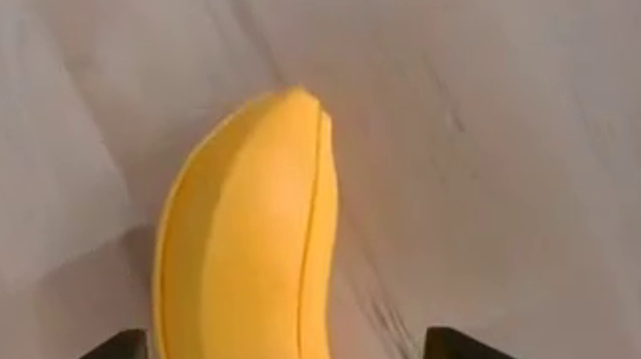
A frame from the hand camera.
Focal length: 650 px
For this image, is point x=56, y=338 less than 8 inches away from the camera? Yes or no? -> yes
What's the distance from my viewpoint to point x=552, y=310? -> Point x=552, y=310 is at a depth of 5.9 inches.
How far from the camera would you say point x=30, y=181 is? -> From where the picture was taken, point x=30, y=181 is about 5.9 inches away.
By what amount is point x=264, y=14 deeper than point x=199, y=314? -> The depth gap between point x=199, y=314 and the farther point x=264, y=14 is 1.0 inches.
